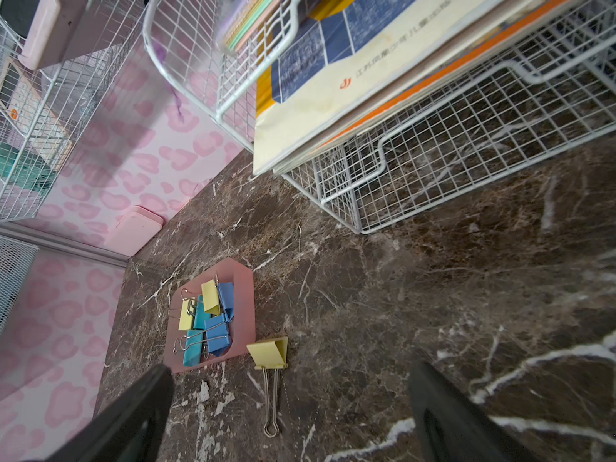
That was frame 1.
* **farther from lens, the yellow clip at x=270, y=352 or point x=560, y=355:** the yellow clip at x=270, y=352
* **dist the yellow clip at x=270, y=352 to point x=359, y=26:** 11.9 inches
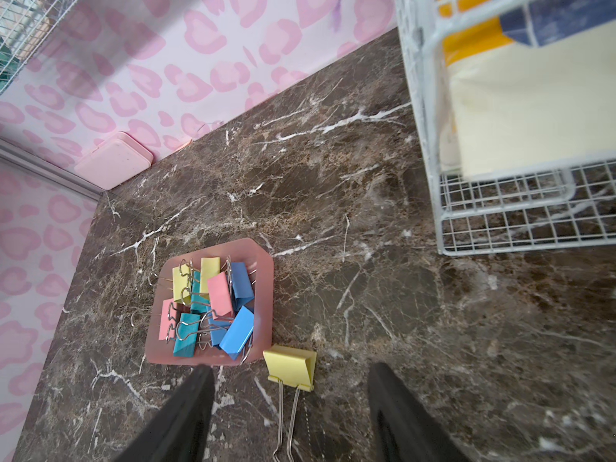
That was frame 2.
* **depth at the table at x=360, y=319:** 10.2 inches
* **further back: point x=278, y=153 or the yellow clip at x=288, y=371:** point x=278, y=153
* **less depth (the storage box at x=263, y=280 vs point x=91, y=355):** the storage box at x=263, y=280
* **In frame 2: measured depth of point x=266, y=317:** 11.4 inches
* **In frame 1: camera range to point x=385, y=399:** 9.4 inches
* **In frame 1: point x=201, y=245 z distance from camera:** 21.2 inches
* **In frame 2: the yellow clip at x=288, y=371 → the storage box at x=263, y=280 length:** 3.7 inches
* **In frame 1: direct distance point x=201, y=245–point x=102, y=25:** 14.3 inches
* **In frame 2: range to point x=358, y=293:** 10.6 inches
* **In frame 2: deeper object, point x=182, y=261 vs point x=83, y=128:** point x=83, y=128
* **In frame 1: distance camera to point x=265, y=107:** 6.9 inches
